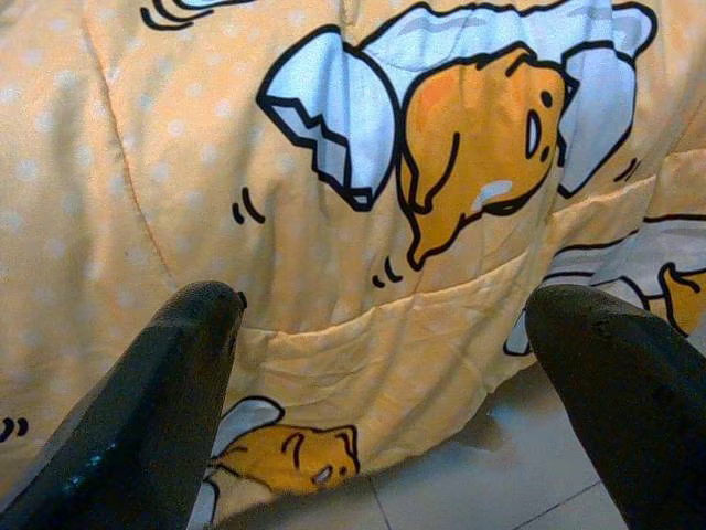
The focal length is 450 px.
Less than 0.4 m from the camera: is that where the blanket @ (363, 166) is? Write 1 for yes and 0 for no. 1
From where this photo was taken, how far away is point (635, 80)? Approximately 0.349 m
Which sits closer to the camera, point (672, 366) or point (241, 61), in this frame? Point (672, 366)
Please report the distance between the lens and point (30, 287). Approximately 0.248 m
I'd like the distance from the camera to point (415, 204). Approximately 0.324 m
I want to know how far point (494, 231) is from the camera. Approximately 0.360 m
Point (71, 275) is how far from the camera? Approximately 0.254 m
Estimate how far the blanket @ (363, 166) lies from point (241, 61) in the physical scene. Approximately 0.100 m
